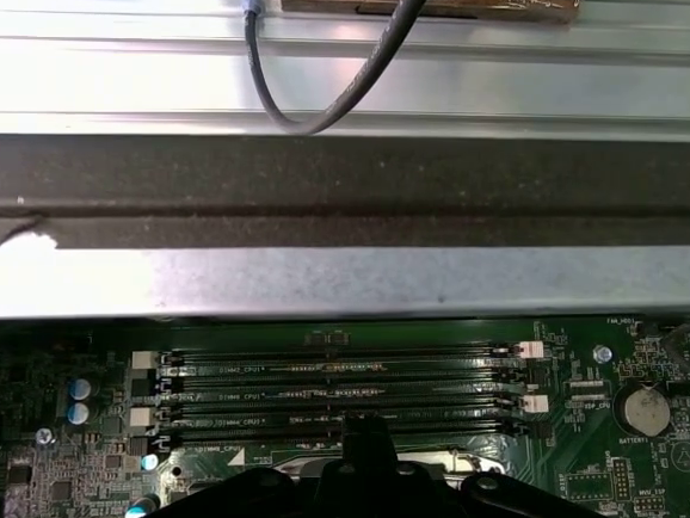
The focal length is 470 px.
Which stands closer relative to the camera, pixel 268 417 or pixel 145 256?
pixel 145 256

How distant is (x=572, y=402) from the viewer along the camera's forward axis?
0.201 metres

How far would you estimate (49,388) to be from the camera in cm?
18.4

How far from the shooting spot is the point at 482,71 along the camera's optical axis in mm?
256

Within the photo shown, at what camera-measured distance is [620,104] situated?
259mm

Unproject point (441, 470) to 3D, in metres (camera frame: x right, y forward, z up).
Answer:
(0.039, 0.188, -0.086)

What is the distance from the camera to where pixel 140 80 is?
237mm

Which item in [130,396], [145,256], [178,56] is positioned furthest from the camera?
[178,56]

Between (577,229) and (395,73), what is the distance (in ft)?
0.722

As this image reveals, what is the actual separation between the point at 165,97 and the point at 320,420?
173 millimetres

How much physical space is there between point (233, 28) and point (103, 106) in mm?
77

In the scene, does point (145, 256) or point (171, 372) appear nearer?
point (145, 256)

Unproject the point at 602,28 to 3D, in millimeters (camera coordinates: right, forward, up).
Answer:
(144, 268, 129)

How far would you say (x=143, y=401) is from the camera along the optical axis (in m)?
0.172

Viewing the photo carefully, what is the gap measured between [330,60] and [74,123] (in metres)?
0.131

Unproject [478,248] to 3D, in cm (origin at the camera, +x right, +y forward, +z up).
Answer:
(1.4, 5.1, 0.1)

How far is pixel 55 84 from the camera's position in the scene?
233mm

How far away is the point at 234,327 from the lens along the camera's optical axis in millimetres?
195

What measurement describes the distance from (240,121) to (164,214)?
0.665 feet

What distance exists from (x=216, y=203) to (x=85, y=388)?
0.541 feet

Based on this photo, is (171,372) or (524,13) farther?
(524,13)

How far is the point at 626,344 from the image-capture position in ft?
0.684

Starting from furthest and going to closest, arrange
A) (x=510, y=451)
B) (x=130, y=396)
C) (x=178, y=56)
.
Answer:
(x=178, y=56) > (x=510, y=451) > (x=130, y=396)
